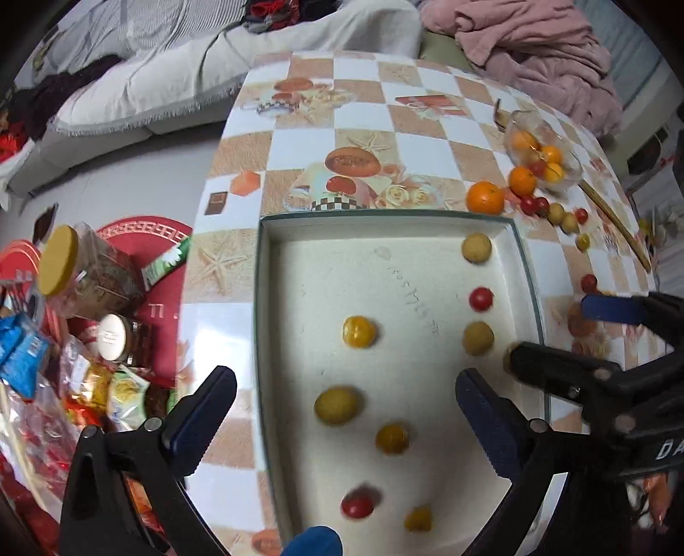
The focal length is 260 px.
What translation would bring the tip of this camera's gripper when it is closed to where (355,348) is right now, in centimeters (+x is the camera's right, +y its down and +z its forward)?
(0.8, 0.5, 5.0)

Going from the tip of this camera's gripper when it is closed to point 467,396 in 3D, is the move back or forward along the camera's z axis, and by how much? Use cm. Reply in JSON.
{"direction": "back", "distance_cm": 3.6}

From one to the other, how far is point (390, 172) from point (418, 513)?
0.30 meters

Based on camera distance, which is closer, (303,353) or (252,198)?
(303,353)

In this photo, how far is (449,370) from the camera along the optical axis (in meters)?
0.18

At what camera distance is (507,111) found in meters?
0.30

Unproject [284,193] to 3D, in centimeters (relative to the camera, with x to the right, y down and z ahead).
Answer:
(-5.3, -8.6, 21.7)

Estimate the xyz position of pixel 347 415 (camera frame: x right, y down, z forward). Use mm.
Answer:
(2, 76, 148)

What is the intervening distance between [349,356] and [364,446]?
0.07 m

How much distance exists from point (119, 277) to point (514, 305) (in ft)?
1.76

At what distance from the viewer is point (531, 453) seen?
0.05 meters

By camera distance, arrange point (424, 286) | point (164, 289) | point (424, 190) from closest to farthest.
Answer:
1. point (424, 286)
2. point (424, 190)
3. point (164, 289)

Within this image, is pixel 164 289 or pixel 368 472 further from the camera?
pixel 164 289

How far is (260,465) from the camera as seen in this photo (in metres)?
0.15

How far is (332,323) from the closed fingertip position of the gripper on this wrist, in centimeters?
5.7

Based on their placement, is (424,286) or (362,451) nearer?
(362,451)

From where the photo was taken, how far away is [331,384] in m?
0.17

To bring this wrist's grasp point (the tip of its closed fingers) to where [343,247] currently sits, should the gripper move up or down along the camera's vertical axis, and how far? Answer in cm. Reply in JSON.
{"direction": "up", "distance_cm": 6.9}

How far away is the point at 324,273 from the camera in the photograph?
196mm

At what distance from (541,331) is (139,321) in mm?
543

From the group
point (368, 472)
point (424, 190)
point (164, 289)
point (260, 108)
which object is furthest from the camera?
point (164, 289)

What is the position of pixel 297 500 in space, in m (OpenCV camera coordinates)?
(-0.034, 0.151, 0.145)

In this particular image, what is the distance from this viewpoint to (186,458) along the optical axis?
6.0 centimetres

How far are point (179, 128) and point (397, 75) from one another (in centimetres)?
91.5

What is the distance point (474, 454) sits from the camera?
0.532 ft

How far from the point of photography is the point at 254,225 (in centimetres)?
20.6

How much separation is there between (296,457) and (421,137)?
0.33 metres
